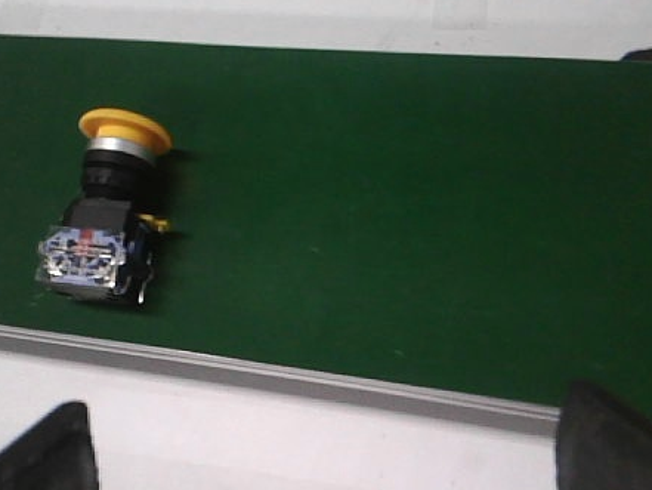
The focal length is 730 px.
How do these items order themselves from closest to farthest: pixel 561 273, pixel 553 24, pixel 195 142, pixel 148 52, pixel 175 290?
pixel 561 273
pixel 175 290
pixel 195 142
pixel 148 52
pixel 553 24

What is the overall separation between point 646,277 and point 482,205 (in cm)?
6.8

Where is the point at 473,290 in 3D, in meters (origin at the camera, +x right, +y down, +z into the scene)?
(0.059, 0.018, 0.290)

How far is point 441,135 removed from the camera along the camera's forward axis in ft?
1.04

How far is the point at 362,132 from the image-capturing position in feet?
1.06

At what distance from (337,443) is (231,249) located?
107 mm

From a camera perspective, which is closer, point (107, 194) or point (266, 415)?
point (107, 194)

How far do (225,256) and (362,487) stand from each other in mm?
124

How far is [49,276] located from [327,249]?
114 mm

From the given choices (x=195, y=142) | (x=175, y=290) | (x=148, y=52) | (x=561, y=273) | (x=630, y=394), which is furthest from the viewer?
(x=148, y=52)

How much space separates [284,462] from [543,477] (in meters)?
0.12

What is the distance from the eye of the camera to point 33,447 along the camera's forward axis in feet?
0.31

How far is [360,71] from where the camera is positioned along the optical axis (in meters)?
0.34

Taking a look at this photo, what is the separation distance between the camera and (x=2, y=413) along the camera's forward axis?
374mm

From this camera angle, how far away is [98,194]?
30.5cm

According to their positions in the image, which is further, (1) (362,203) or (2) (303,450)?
(2) (303,450)

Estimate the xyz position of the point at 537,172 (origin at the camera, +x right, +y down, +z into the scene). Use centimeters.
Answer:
(8.8, -3.0, 30.5)

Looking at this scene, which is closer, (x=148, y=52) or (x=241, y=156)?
(x=241, y=156)

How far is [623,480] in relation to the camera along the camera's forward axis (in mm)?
93

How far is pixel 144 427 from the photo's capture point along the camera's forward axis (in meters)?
0.36

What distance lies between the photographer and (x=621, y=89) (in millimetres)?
313

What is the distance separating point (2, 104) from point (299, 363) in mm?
202

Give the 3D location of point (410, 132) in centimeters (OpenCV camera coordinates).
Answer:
(3.7, -4.9, 32.1)
